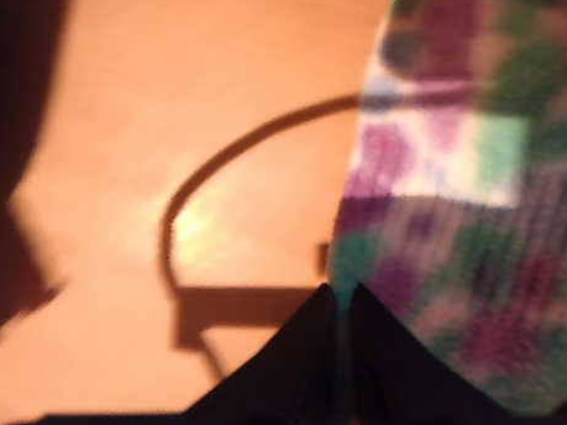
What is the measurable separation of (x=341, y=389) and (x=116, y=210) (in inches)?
3.14

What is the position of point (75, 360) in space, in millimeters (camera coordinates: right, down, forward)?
(-58, 41, 166)

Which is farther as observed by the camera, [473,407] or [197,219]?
[197,219]

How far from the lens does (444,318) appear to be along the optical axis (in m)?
0.135

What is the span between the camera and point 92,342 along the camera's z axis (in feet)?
0.541

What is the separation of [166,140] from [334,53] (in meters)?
0.051

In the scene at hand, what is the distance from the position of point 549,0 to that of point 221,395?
0.361 ft

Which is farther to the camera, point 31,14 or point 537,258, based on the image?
point 31,14

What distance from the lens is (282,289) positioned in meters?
0.155

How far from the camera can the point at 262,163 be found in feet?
0.496

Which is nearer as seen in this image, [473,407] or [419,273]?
[473,407]

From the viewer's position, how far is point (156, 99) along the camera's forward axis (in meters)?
0.153

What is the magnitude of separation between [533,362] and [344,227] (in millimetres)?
56

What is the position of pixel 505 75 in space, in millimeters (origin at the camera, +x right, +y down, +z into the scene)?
(53, -33, 130)

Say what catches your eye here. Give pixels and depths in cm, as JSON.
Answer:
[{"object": "blotched sock", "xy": [510, 194], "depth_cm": 13.3}]

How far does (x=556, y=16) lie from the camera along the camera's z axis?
0.405 ft

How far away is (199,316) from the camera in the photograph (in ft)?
0.523

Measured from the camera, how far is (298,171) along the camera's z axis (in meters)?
0.150
